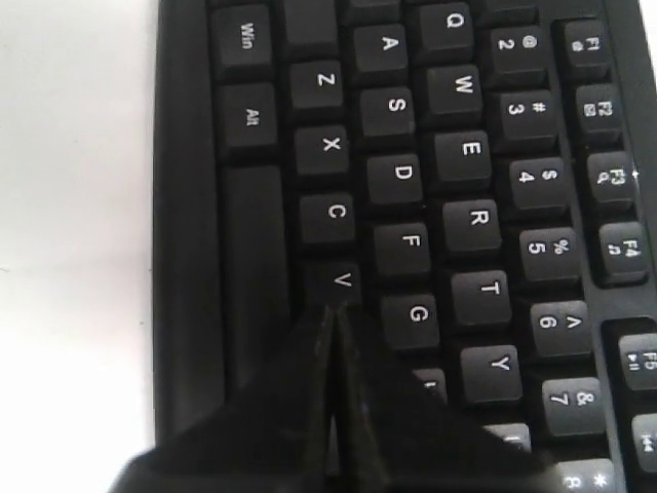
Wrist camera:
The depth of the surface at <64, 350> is 15 centimeters.
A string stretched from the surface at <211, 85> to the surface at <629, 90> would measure 12 centimeters.
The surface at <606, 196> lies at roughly 13 centimeters from the camera.
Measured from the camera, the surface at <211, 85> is 15 centimeters away.
